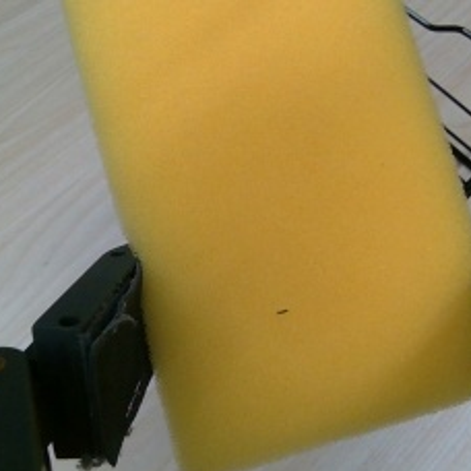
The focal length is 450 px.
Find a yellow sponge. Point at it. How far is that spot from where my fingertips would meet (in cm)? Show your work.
Where the fingertips would meet: pixel (315, 277), depth ~ 11.4 cm
Yellow sponge: pixel (288, 191), depth ~ 8.8 cm
Forward = object depth - fingertip depth = 8.8 - 11.4 = -2.6 cm
Right of the fingertips ~ -0.7 cm
Down from the fingertips ~ -1.9 cm
Straight-line distance = sqrt(forward**2 + right**2 + down**2) = sqrt((-2.6)**2 + (-0.7)**2 + (-1.9)**2) = 3.3 cm
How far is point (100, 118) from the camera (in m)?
0.094
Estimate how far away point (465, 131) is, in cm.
27.5
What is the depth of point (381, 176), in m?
0.089
